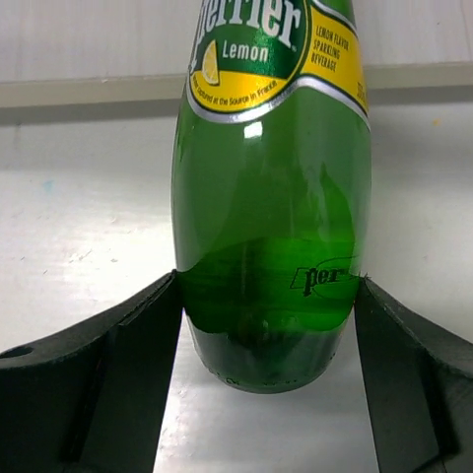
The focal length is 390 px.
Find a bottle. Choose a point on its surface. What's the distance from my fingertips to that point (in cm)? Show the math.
Where the fingertips would meet: at (270, 284), depth ≈ 14.9 cm
Bottle: at (271, 171), depth ≈ 10.5 cm
Forward = object depth − fingertip depth = 10.5 − 14.9 = -4.4 cm
Right of the fingertips ≈ 0.2 cm
Down from the fingertips ≈ -3.6 cm
Total distance = √(forward² + right² + down²) = √((-4.4)² + 0.2² + (-3.6)²) = 5.7 cm
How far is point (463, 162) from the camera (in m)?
0.208
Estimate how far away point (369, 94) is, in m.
0.212
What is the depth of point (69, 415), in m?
0.069
